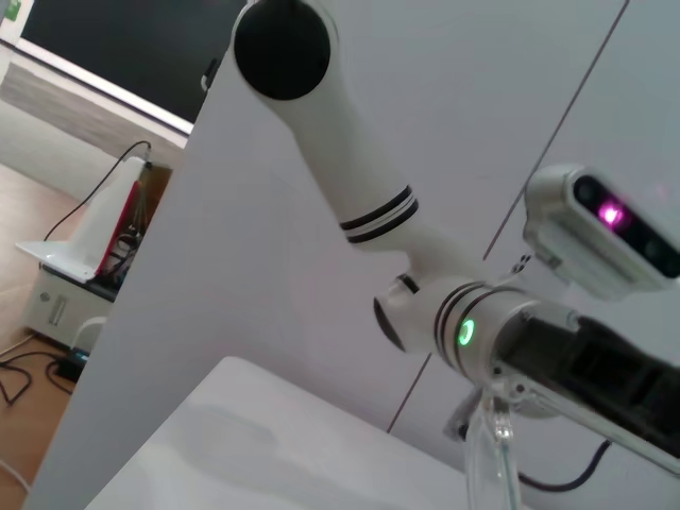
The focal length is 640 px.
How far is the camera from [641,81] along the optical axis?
649 mm

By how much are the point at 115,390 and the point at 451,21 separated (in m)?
0.549

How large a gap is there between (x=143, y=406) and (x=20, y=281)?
1375 mm

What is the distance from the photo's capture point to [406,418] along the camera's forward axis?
0.732 metres

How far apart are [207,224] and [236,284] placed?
0.240 ft

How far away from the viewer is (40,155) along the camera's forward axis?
2966mm

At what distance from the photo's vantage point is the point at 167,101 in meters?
3.615

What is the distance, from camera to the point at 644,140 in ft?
2.163

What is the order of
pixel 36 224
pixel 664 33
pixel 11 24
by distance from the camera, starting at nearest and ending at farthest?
pixel 664 33
pixel 36 224
pixel 11 24

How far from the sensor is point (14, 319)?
5.596 ft

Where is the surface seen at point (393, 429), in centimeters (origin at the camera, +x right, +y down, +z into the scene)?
(5.3, 19.7, 73.6)

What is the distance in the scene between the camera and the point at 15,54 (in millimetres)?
3591

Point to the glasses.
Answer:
(491,469)

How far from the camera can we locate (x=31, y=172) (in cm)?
286.5

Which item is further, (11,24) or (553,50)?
(11,24)

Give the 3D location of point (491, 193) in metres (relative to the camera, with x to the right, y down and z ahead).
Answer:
(0.151, -0.067, 0.677)

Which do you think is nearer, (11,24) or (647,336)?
(647,336)

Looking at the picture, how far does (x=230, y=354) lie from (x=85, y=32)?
3381mm
